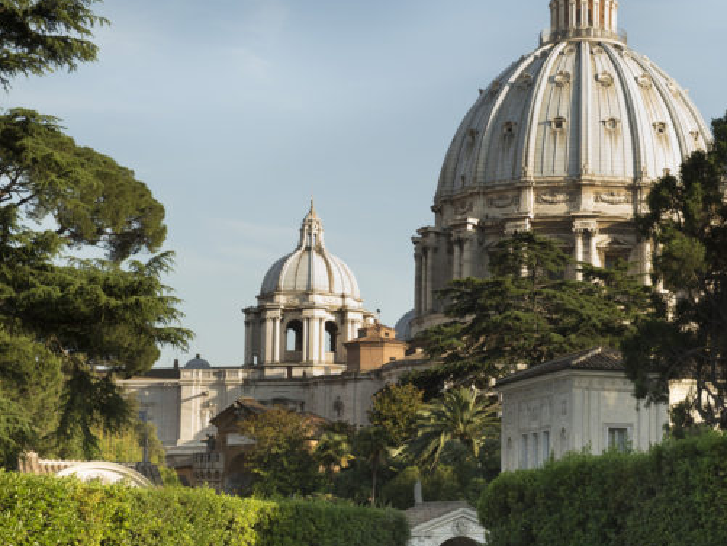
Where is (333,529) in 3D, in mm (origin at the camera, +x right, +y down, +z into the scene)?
(-593, 5013, 30128)

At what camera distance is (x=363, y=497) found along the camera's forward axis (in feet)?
231

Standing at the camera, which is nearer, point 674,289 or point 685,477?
point 685,477

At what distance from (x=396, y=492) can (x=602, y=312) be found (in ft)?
40.5

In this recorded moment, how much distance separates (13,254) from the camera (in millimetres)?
23758

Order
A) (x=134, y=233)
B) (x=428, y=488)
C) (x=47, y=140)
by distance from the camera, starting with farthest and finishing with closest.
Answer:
(x=428, y=488)
(x=134, y=233)
(x=47, y=140)

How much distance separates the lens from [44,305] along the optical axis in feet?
76.7

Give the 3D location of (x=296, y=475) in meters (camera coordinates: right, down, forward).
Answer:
(-3.30, 10.04, 76.55)

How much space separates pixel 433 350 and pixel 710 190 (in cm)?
3201

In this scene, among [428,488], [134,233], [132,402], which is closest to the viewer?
[132,402]

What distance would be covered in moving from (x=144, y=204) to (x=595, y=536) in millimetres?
16037

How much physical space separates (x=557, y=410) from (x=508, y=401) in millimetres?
4599

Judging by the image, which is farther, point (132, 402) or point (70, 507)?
point (132, 402)

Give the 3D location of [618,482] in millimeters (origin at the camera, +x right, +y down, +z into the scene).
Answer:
(4797, 3945, 28613)

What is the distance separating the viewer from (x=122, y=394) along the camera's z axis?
27.3m

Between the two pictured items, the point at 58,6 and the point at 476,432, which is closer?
the point at 58,6

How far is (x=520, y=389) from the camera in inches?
2176

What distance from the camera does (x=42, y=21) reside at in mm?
23742

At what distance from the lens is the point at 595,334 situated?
6739 centimetres

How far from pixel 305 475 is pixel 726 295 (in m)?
38.5

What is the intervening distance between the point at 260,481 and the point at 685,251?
142 ft

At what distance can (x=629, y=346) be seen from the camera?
141 feet

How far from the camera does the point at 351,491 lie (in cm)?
7183
